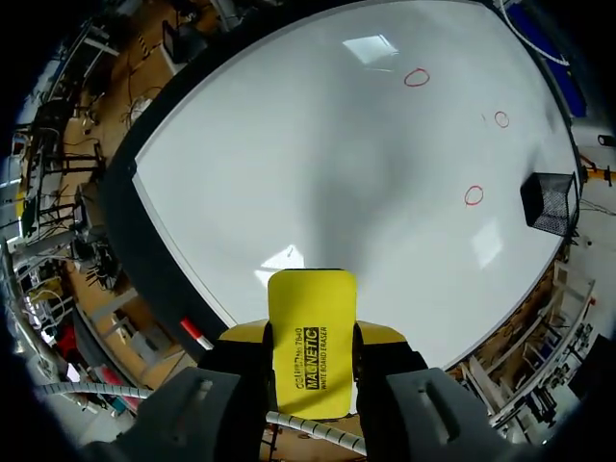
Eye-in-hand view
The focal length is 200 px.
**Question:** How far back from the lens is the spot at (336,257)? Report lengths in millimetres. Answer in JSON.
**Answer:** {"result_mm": 214}

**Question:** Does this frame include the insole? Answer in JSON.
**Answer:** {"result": false}

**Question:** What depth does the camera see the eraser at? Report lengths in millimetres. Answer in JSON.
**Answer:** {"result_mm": 95}

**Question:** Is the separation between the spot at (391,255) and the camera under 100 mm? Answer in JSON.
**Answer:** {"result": false}

